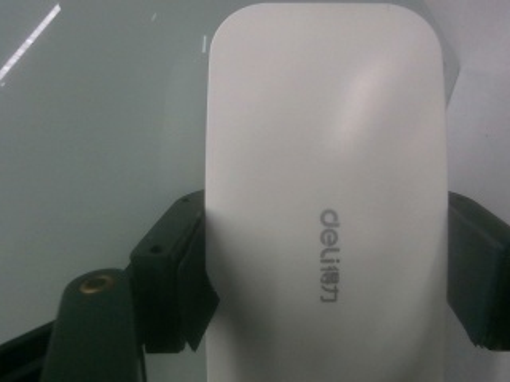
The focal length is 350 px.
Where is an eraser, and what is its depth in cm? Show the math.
Pixel: (324, 159)
Edges: (206, 192), (447, 192)
Size in the image = 447 - 206 = 241 px
Real size ≈ 6.0 cm
Distance = focal length * real size / size in the image = 350 * 6.0 / 241 = 8.7 cm
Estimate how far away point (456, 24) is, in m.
0.225
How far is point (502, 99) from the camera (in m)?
0.185
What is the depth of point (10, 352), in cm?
6.1
